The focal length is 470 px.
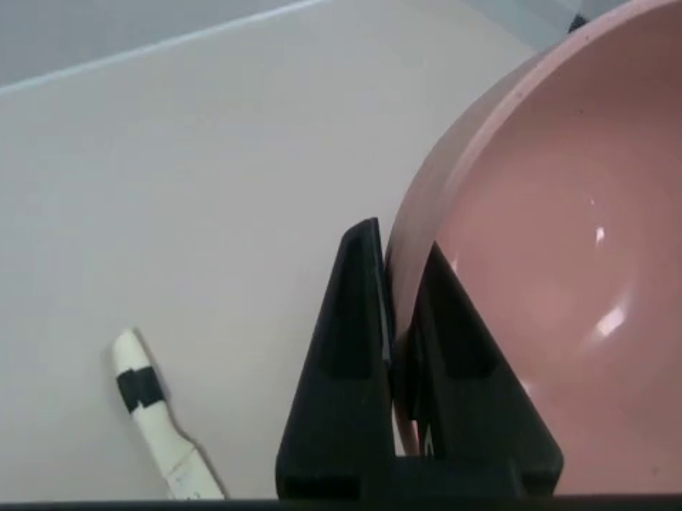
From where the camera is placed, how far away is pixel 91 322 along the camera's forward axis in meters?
0.34

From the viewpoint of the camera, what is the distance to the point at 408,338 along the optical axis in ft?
0.28

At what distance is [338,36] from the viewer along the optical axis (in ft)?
1.88

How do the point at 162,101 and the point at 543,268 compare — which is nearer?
the point at 543,268

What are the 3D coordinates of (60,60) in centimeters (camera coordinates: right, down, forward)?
(-28.1, -19.6, 47.5)

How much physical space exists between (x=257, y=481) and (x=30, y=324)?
0.20 meters

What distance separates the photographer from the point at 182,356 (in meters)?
0.33

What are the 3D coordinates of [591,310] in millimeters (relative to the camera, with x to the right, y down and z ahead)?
(87, 19, 158)

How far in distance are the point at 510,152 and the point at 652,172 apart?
0.05 metres

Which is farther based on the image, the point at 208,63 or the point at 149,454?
the point at 208,63

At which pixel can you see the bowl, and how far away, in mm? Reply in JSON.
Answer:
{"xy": [611, 270], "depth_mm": 156}

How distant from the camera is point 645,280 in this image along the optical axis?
0.16m

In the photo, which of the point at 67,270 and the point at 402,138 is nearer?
the point at 67,270

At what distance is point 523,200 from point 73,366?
1.028 ft

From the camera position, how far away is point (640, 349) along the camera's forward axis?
155mm

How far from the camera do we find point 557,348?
15.6cm

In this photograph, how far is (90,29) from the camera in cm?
47.1

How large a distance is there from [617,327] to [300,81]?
1.502ft
